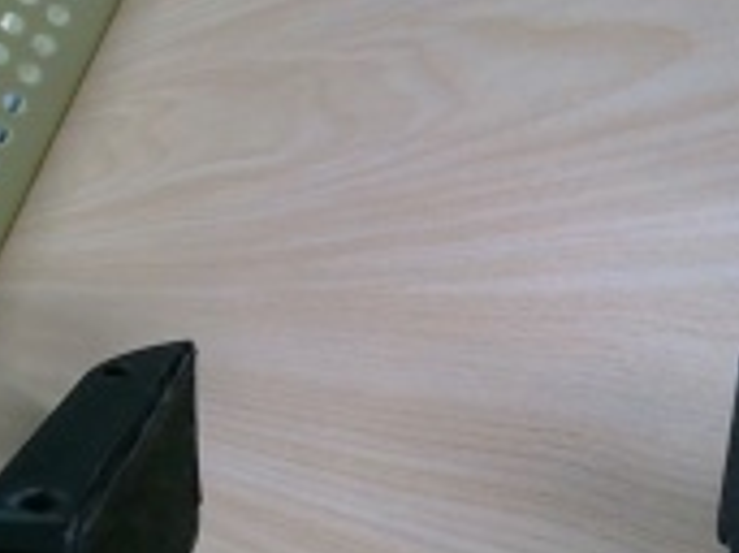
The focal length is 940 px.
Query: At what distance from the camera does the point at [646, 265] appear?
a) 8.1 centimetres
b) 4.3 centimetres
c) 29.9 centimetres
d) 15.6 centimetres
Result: d)
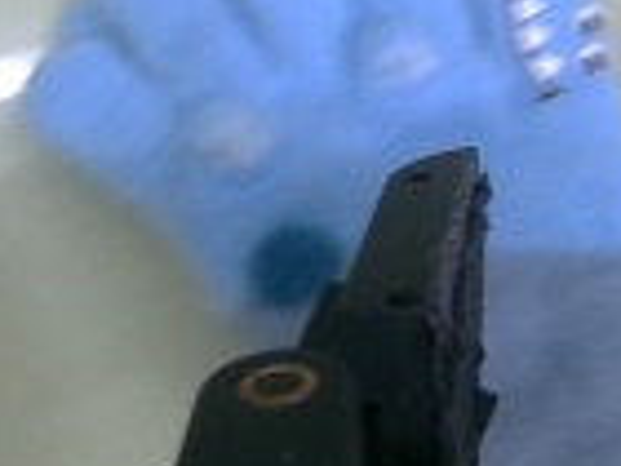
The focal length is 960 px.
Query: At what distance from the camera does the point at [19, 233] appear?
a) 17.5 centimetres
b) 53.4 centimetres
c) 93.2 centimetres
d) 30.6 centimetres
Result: a)
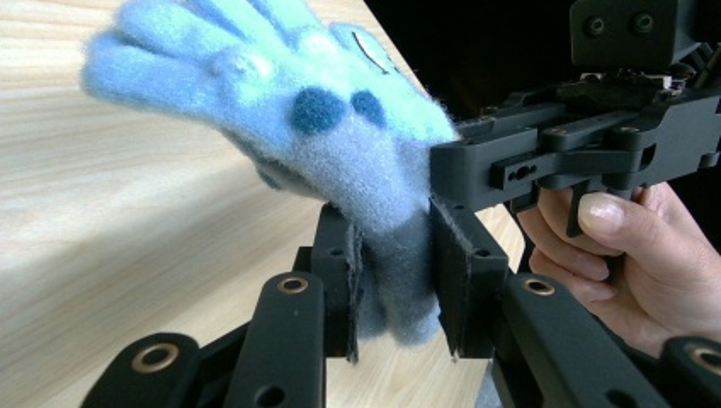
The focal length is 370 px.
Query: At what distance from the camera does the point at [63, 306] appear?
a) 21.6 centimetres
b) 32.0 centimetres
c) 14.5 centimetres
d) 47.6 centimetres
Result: c)
